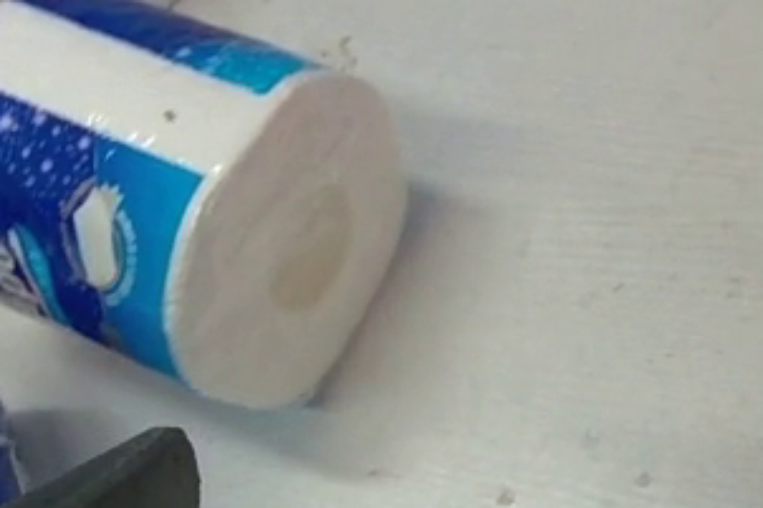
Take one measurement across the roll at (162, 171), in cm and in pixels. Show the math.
Actual span ≈ 9.2 cm
Edge pixels: (86, 334), (226, 34)
Apparent span = √((226 − 86)² + (334 − 34)²) = 331 px
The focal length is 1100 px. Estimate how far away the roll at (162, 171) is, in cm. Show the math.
Depth = focal length × actual span / apparent span = 1100 × 9.2 / 331 = 30.6 cm
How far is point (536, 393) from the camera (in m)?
0.353
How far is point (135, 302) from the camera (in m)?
0.288
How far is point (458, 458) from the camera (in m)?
0.351
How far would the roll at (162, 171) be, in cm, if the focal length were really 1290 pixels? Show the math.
Depth = focal length × actual span / apparent span = 1290 × 9.2 / 331 = 35.9 cm
